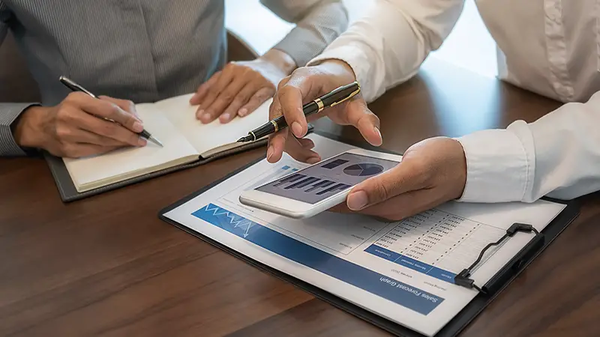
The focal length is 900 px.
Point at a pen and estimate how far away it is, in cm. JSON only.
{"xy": [307, 110], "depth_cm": 80.9}
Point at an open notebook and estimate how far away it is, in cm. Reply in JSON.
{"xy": [171, 136], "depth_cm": 90.7}
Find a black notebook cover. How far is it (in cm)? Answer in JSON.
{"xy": [75, 196], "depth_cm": 82.3}
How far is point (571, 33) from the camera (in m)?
0.867
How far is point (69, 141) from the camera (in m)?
0.876
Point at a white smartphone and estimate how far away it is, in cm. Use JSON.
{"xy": [319, 183], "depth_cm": 73.7}
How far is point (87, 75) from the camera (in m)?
1.010
